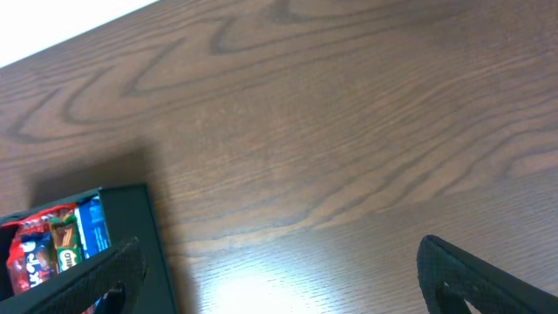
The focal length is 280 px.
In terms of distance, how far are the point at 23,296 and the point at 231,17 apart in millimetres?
367

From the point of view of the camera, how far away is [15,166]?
0.414 metres

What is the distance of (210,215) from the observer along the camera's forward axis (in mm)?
361

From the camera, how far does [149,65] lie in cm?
38.1

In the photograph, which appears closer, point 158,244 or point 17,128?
point 158,244

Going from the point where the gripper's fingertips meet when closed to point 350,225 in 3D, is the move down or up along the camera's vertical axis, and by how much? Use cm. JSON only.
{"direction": "down", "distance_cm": 4.7}

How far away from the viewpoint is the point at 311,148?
1.120 ft

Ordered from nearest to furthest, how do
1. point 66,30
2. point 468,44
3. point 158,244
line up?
point 468,44, point 158,244, point 66,30

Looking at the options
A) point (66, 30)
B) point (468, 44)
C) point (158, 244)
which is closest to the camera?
point (468, 44)

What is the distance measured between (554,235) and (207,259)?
0.389m

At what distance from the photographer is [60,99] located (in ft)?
1.326

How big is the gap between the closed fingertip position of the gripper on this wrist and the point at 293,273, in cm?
27.0

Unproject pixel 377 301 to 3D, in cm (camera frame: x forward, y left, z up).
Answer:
(32.4, -11.7, -16.8)

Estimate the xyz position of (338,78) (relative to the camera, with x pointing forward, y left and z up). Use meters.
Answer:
(0.338, -0.074, 0.092)

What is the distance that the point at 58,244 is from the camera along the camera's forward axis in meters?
0.324

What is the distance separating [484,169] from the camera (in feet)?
1.010

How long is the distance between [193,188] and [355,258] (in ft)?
0.714

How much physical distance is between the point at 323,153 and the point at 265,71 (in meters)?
0.125

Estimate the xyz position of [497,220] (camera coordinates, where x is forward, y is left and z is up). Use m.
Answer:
(0.304, -0.240, -0.070)

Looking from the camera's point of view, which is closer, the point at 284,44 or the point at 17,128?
the point at 284,44

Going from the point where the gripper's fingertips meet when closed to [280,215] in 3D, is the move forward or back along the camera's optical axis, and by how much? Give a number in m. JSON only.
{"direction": "forward", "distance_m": 0.251}

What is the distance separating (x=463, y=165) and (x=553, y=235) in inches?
4.39

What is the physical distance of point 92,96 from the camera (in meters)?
0.395

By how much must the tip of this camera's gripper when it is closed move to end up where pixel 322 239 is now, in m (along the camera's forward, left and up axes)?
(0.242, -0.055, -0.065)

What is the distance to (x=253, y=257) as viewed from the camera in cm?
35.0

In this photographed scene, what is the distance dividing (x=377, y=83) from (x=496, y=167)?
0.158m

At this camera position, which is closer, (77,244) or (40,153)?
(77,244)
